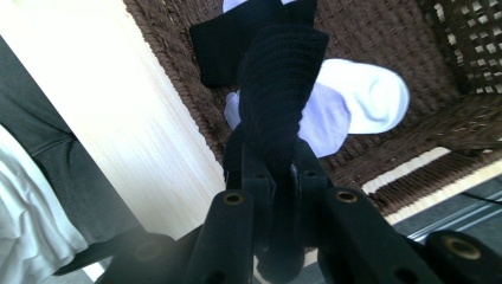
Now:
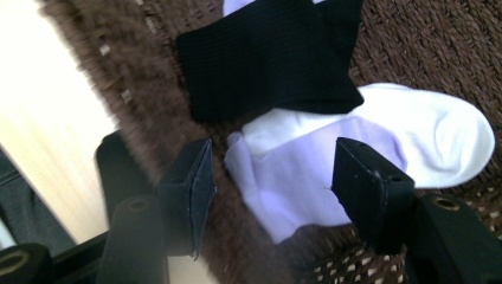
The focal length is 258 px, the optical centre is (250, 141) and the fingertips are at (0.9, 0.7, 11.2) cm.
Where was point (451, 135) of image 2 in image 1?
[381, 95]
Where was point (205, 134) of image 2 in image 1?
[210, 94]
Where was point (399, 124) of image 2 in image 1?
[345, 87]
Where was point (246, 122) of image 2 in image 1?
[239, 88]
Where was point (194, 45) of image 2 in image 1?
[202, 34]
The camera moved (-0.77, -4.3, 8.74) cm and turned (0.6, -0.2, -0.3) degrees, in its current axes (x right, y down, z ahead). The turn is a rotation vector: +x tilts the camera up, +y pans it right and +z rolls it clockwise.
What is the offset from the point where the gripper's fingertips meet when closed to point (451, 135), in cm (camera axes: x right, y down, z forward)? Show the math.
Same point in image 1: (381, 95)
Lens distortion: small
Corrected for the turn = (381, 95) rotated by (-0.6, 0.2, 0.3) degrees = (382, 98)
Parallax in x = 382 − 451 = -69 px
Pixels from centre = 382 − 250 = 132 px
Depth = (focal length × move right − pixels from centre × move ahead) ÷ parallax = (258 × (-0.77) − 132 × 8.74) ÷ (-69) = (-198.66 − 1153.68) ÷ (-69) = -1352.34 ÷ (-69) = 19.6 cm
Right of the camera = (x − centre x) × depth ÷ focal length = (451 − 250) × 19.6 ÷ 258 = 15.3 cm
Down from the camera = (y − centre y) × depth ÷ focal length = (135 − 141) × 19.6 ÷ 258 = -0.5 cm
From the fingertips = (right, down, depth) − fingertips = (15.3, -0.5, 19.6) − (0.9, 0.7, 11.2) = (14.4, -1.2, 8.4) cm
Between the fingers? no
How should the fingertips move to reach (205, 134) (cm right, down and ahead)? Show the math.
Same point in image 1: (210, 94)
Lens distortion: small
Corrected for the turn = (210, 94) rotated by (-0.6, 0.2, 0.3) degrees = (211, 97)
Parallax in y = 97 − 134 = -37 px
Pixels from centre = 97 − 141 = -44 px
Depth = (focal length × move down − pixels from centre × move ahead) ÷ parallax = (258 × (-4.3) − (-44) × 8.74) ÷ (-37) = (-1109.4 − (-384.56)) ÷ (-37) = -724.84 ÷ (-37) = 19.6 cm
Right of the camera = (x − centre x) × depth ÷ focal length = (205 − 250) × 19.6 ÷ 258 = -3.4 cm
Down from the camera = (y − centre y) × depth ÷ focal length = (134 − 141) × 19.6 ÷ 258 = -0.5 cm
From the fingertips = (right, down, depth) − fingertips = (-3.4, -0.5, 19.6) − (0.9, 0.7, 11.2) = (-4.3, -1.2, 8.4) cm
Between the fingers? no
